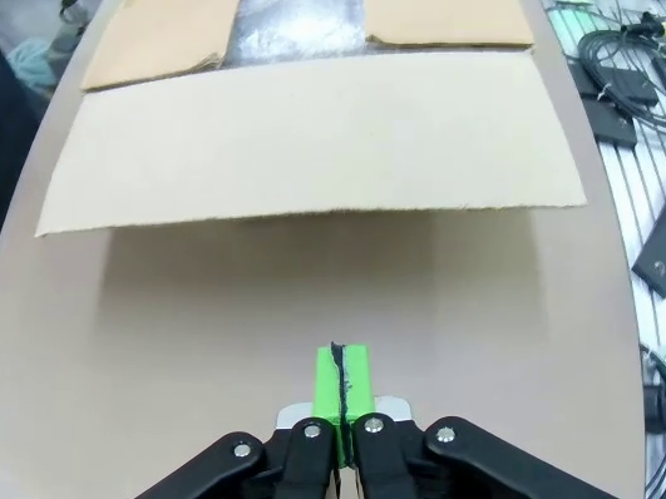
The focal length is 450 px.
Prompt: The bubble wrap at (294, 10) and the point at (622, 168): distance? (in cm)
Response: Straight line: 46.3cm.

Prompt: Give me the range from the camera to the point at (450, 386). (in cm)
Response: 29.5cm from the camera.

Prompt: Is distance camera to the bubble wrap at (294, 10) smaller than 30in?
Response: Yes.

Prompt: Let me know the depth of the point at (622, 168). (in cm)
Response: Roughly 51.1cm from the viewpoint.

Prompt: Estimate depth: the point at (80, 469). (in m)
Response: Somewhere near 0.288m.

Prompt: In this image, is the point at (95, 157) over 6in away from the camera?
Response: Yes.

